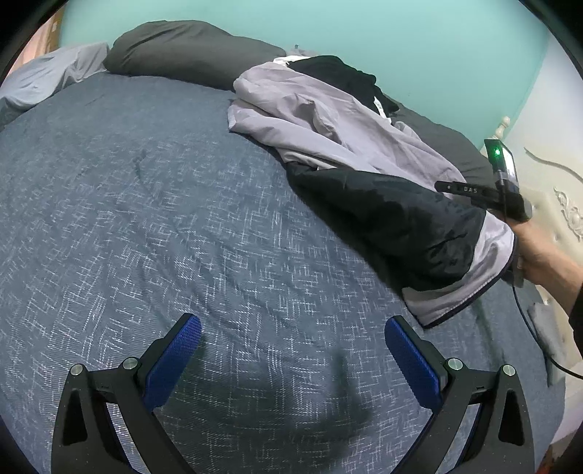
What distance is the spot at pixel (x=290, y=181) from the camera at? I'd estimate 30.7 centimeters.
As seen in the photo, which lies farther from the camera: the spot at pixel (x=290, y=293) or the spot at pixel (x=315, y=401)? The spot at pixel (x=290, y=293), it's more distant.
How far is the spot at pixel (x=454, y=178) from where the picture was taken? About 31.0 centimeters from the camera.
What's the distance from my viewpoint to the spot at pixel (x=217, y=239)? It's roughly 19.6 centimeters from the lens.
